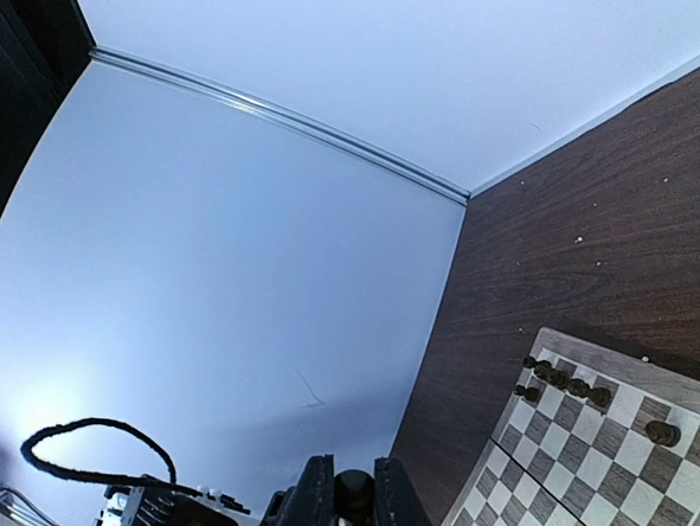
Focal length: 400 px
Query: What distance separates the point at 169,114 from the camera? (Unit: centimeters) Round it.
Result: Around 76 centimeters.
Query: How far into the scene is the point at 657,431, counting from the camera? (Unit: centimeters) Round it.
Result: 20 centimeters or so.
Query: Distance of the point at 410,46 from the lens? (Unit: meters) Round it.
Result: It's roughly 0.53 meters from the lens.
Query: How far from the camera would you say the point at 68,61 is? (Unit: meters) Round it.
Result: It's about 2.31 meters away.
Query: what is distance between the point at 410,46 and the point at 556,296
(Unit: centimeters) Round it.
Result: Roughly 40 centimeters.
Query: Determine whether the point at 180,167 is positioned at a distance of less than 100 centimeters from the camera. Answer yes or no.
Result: yes
